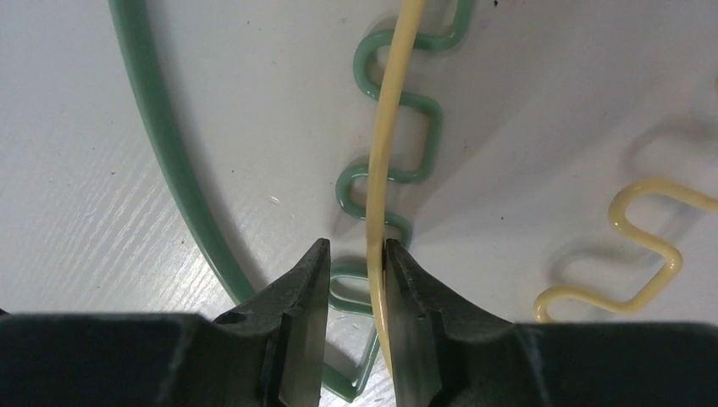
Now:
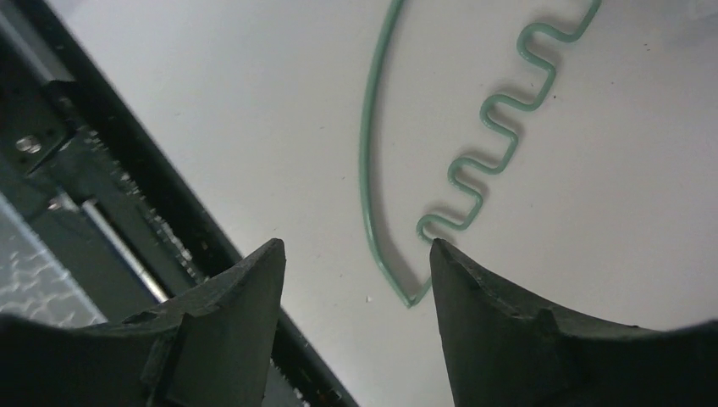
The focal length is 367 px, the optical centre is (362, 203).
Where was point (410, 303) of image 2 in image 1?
[354, 394]
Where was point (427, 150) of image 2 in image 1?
[293, 171]
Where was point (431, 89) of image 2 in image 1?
[258, 59]
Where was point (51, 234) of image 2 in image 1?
out of view
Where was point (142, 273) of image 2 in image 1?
out of view
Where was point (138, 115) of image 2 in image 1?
out of view
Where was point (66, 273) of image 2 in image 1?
out of view
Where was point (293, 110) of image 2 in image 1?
[58, 158]
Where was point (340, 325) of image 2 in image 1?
out of view
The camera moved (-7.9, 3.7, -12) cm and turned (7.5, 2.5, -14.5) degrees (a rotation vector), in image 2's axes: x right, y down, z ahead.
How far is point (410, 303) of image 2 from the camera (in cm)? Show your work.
In image 1: (354, 394)
Lens distortion: small
With the camera's turn undone = (354, 394) rotated by (-7.5, -2.5, 14.5) degrees = (279, 449)
Parallax in y = 449 − 303 = 146 px
Pixels from centre = 449 − 203 = 246 px
Depth = (focal length × move down − pixels from centre × move ahead) ÷ parallax = (367 × 3.7 − 246 × (-12)) ÷ 146 = (1357.9 − (-2952)) ÷ 146 = 4309.9 ÷ 146 = 29.5 cm
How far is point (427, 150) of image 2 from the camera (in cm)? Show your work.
In image 1: (293, 171)
Lens distortion: small
With the camera's turn undone = (293, 171) rotated by (-7.5, -2.5, 14.5) degrees = (281, 200)
Parallax in x = 281 − 427 = -146 px
Pixels from centre = 281 − 362 = -81 px
Depth = (focal length × move right − pixels from centre × move ahead) ÷ parallax = (367 × (-7.9) − (-81) × (-12)) ÷ (-146) = (-2899.3 − 972) ÷ (-146) = -3871.3 ÷ (-146) = 26.5 cm
